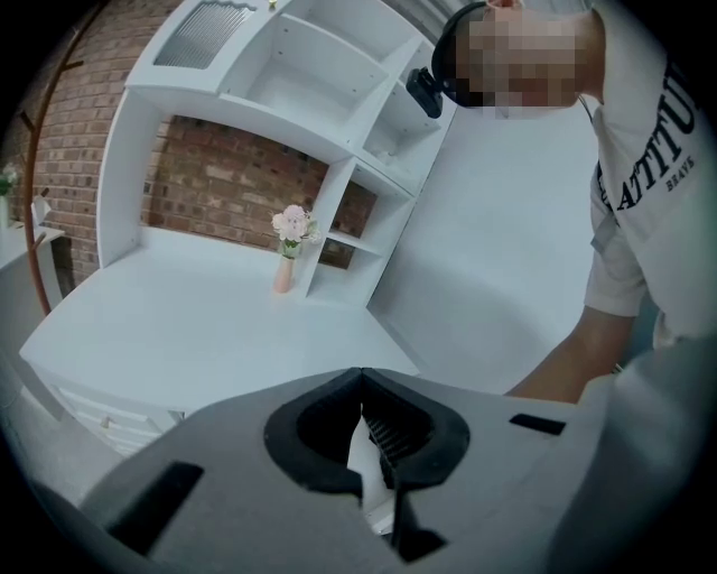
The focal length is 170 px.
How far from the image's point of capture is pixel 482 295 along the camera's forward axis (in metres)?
0.629

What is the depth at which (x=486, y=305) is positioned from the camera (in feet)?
1.991

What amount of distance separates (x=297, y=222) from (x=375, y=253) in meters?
0.316

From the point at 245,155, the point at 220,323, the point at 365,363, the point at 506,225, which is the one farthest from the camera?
the point at 506,225

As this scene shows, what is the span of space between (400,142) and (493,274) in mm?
725

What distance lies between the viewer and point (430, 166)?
0.543 metres

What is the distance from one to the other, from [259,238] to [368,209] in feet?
1.823

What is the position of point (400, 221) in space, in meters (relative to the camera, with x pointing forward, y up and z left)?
(0.623, 0.254, -0.166)

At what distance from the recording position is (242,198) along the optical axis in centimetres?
56.7

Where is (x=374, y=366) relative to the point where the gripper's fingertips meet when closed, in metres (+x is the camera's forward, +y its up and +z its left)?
(0.333, -0.168, -0.039)

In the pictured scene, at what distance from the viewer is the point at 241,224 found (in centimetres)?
61.4

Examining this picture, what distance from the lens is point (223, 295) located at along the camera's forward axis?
16.54 inches

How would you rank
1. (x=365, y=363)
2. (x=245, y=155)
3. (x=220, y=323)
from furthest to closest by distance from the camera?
(x=245, y=155)
(x=365, y=363)
(x=220, y=323)

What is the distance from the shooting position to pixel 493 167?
59.2 cm

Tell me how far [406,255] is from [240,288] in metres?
0.868

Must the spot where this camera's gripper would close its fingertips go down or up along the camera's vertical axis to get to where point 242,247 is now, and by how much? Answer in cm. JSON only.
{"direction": "up", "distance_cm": 21.3}

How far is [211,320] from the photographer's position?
13.06 inches

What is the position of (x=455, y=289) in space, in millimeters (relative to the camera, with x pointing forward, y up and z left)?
(731, -15, -458)

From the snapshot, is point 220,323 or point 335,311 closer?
point 220,323

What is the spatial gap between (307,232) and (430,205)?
2.541 feet

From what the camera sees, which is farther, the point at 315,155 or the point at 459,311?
the point at 459,311

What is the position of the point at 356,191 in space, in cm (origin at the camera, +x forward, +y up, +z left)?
(77.0, 47.3, 0.5)

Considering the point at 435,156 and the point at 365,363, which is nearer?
the point at 365,363

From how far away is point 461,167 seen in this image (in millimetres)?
733

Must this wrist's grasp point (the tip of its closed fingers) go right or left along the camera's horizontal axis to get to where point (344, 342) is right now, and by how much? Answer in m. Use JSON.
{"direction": "left", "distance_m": 0.048}

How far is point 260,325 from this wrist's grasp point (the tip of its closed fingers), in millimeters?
393

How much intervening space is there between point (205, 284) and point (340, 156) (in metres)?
0.586
